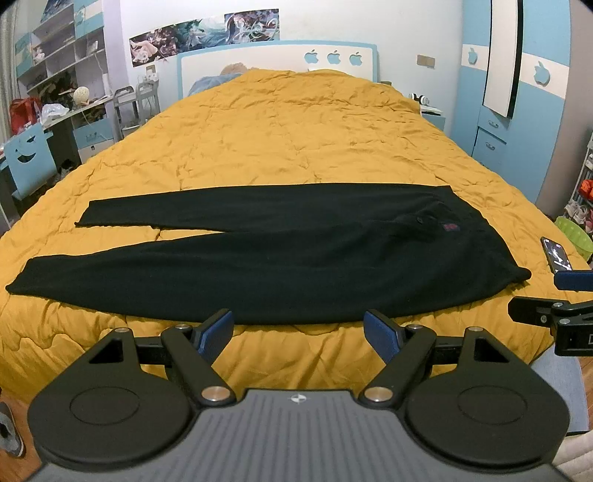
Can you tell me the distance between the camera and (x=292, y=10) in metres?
1.451

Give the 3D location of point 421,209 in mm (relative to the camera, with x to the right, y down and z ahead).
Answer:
(240, -71, 501)

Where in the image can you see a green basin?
[576,235]

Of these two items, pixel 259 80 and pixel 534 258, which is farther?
pixel 259 80

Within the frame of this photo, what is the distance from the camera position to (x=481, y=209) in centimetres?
52.9

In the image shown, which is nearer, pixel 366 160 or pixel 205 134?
pixel 366 160

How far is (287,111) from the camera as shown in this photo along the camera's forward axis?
1.231m

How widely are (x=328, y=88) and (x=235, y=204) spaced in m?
1.208

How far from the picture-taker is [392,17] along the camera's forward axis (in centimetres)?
145.8

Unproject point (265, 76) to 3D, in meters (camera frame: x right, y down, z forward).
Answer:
(-0.198, -1.026, 1.452)

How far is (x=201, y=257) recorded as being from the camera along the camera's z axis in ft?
1.276

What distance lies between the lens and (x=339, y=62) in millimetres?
1686

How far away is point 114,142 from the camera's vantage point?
62.55 inches

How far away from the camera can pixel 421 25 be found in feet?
4.830

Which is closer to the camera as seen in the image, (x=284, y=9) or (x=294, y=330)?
(x=294, y=330)

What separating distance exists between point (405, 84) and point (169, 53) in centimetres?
186.5

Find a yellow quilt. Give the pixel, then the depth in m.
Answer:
[289,141], 0.873 m

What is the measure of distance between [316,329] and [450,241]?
0.282 meters

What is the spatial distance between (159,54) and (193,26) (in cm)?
35.1
